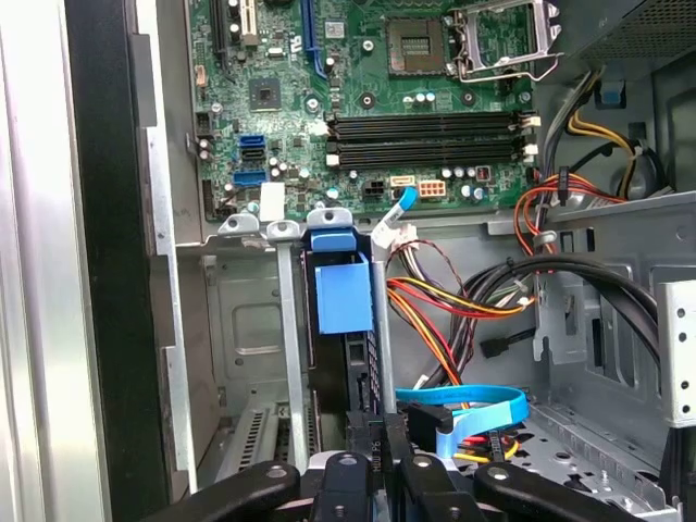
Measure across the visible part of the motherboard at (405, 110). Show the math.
True size ≈ 24.0 cm
Opposite edges: (195, 110), (530, 110)
Size in pixels = 530 - 195 = 335 px
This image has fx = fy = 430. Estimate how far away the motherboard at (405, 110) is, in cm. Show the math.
Depth = focal length · true size / size in pixels = 430 · 24.0 / 335 = 30.8 cm
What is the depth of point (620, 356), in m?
0.260
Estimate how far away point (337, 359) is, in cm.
17.1
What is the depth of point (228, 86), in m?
0.296
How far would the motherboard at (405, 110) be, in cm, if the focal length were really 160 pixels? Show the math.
Depth = focal length · true size / size in pixels = 160 · 24.0 / 335 = 11.5 cm
